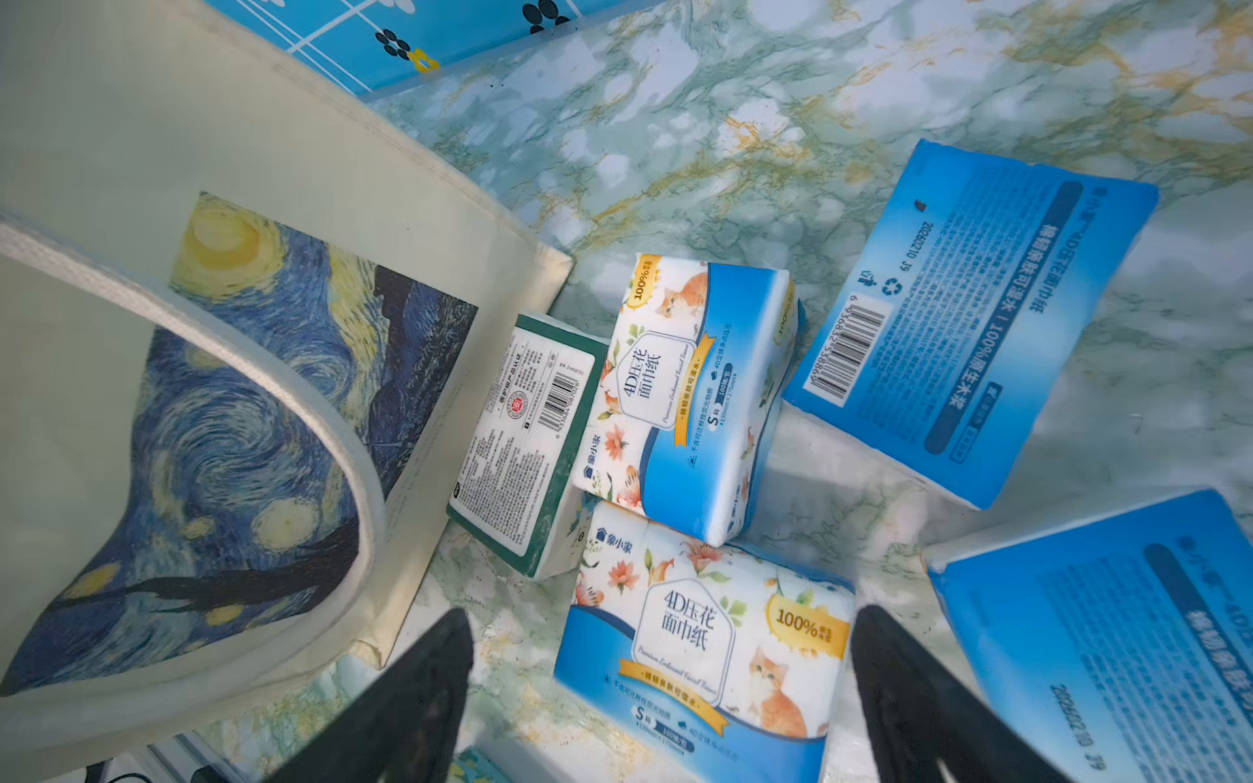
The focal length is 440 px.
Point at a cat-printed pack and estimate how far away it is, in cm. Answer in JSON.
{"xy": [706, 644], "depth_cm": 19.7}
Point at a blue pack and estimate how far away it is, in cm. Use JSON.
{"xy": [962, 318], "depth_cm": 18.0}
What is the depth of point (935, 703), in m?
0.068
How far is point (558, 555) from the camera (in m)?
0.272
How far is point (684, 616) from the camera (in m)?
0.204
